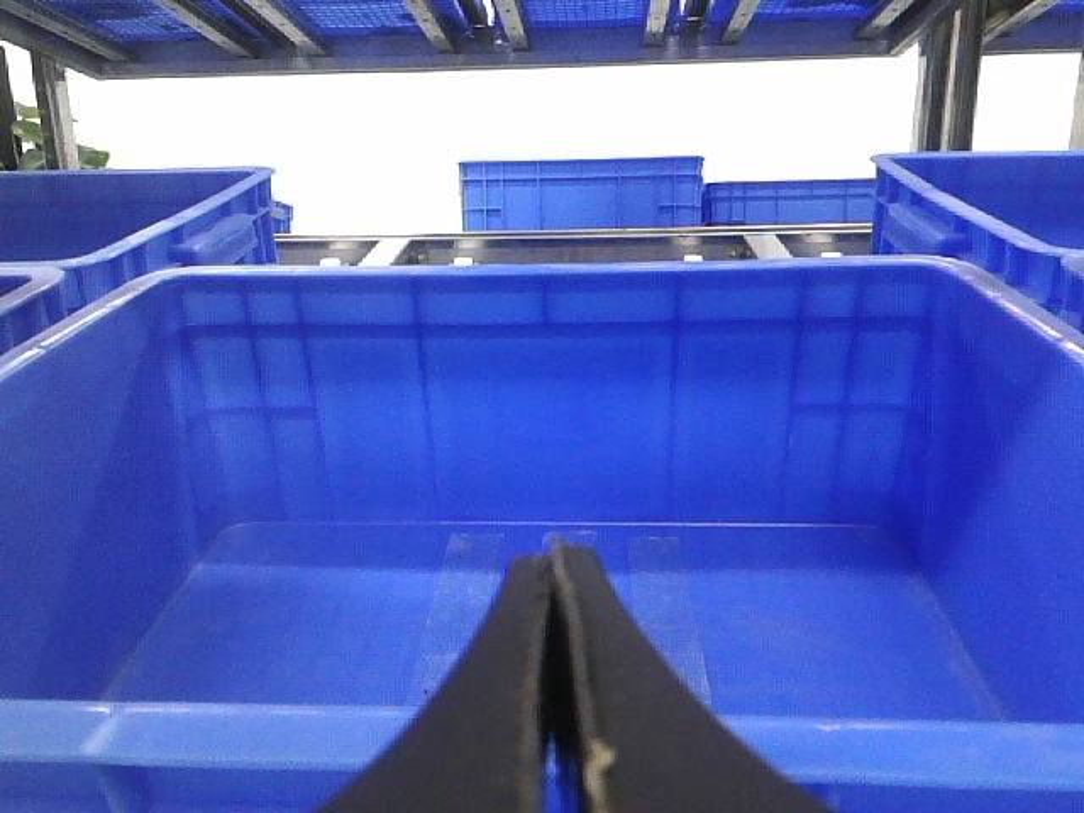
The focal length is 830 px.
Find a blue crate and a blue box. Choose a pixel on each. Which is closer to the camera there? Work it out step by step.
Blue crate: pixel (612, 193), depth: about 134.3 cm
Blue box: pixel (276, 475), depth: about 48.1 cm
Depths: 48.1 < 134.3
Closer to the camera: blue box
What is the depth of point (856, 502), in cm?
46.5
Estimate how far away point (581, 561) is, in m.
0.108
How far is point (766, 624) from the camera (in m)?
0.405
